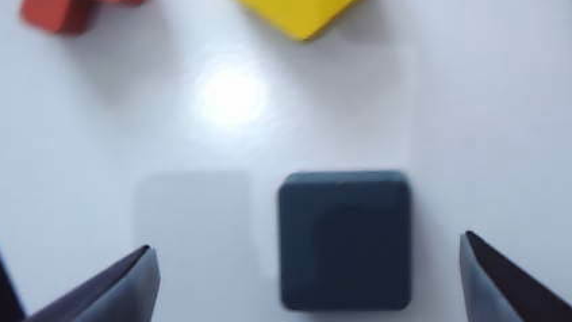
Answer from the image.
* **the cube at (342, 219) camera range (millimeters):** 148
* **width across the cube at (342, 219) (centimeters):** 3
